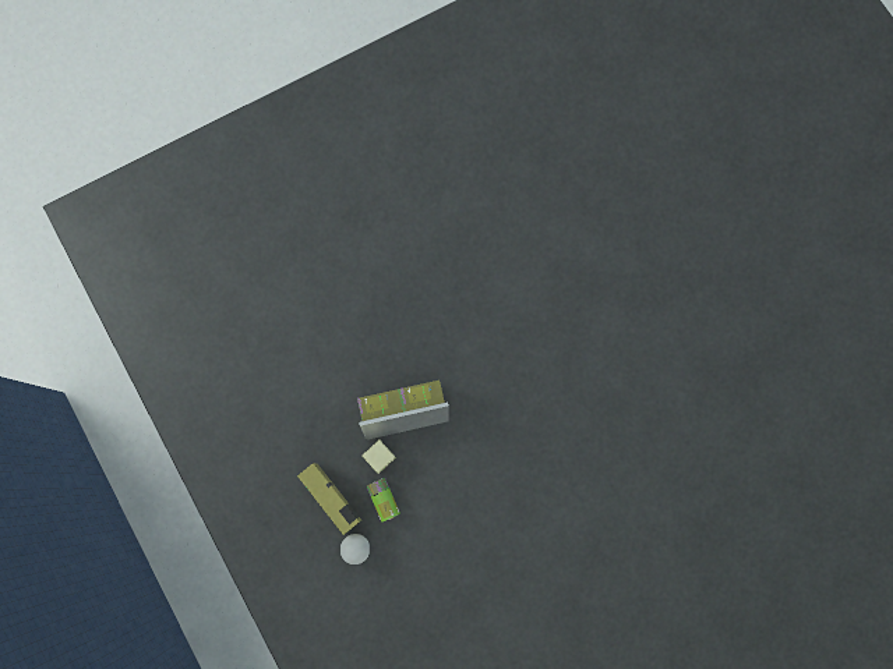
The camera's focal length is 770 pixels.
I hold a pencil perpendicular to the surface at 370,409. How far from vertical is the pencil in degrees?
0°
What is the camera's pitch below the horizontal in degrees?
79°
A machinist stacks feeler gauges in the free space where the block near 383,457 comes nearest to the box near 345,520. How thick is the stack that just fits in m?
0.052 m
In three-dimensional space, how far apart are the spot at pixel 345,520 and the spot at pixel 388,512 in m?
0.056 m
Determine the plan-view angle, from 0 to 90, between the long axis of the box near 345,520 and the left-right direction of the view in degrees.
51°
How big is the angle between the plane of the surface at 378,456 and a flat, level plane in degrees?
1°
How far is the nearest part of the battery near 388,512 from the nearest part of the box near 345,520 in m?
0.023 m
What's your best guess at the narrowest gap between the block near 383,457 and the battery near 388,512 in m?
0.008 m
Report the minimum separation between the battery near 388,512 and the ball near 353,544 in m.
0.028 m
